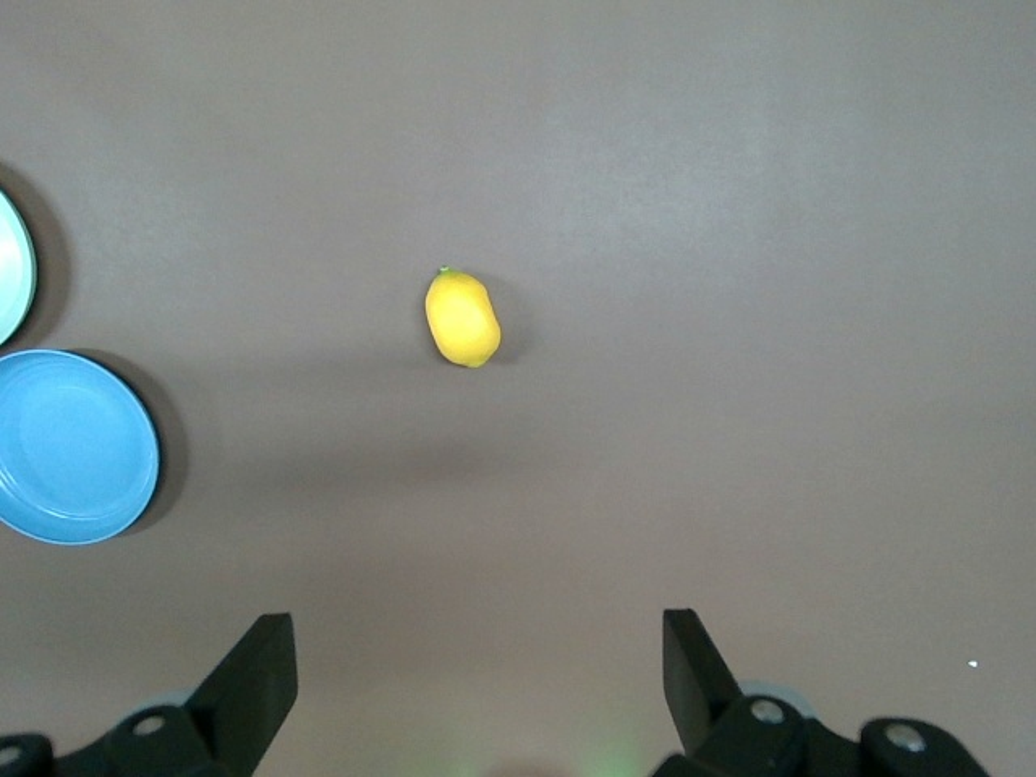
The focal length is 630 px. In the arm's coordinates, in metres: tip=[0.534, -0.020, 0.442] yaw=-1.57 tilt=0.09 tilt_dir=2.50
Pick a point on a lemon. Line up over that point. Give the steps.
Lemon: at (458, 308)
Where the gripper would land: (531, 366)
Offset right in the picture ≈ -0.059 m
Offset up in the picture ≈ 0.059 m
Picture right, in the arm's axes = (cos(yaw), sin(yaw)) = (cos(-1.57), sin(-1.57)) = (0.001, -1.000)
Picture up, in the arm's axes = (-sin(yaw), cos(yaw)) = (1.000, 0.001)
Move = offset right * picture right + offset up * picture up = -0.059 * (0.001, -1.000) + 0.059 * (1.000, 0.001) = (0.059, 0.059) m
Target = tip + move = (0.534, -0.020) + (0.059, 0.059) = (0.593, 0.039) m
Distance to move = sqrt(0.059^2 + 0.059^2) = 0.083 m
Already lined up (within 0.02 m)? 0.083 >= 0.02, so no
